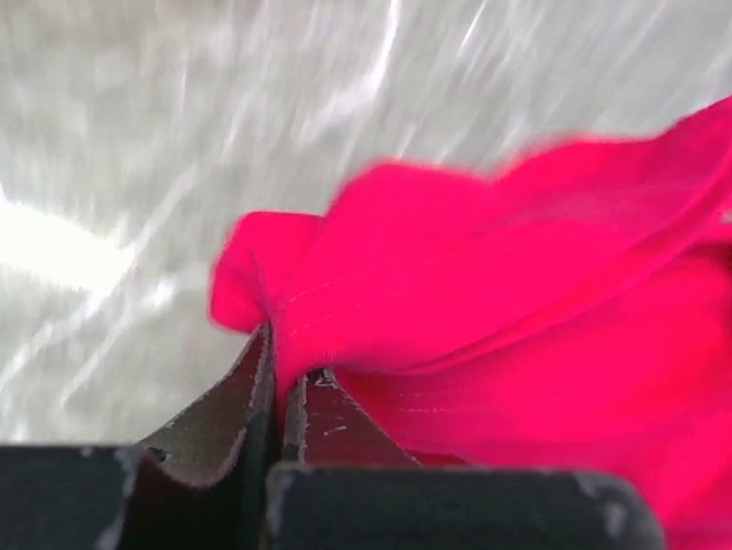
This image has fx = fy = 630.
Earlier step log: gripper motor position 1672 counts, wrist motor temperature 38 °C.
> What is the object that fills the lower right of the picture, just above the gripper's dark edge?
It is a bright pinkish-red piece of fabric.
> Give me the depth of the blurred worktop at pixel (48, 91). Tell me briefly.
I'd estimate 334 mm.
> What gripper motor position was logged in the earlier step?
The logged gripper motor position was 1672 counts.
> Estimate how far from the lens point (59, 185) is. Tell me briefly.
331 mm, roughly.
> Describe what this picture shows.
A dark, worn gripper pinches a bright pinkish-red piece of fabric above a blurred, shiny grey surface with pale streaks.
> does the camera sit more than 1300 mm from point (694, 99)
No.
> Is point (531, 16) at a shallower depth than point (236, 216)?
No.
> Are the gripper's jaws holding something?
Yes, they are.
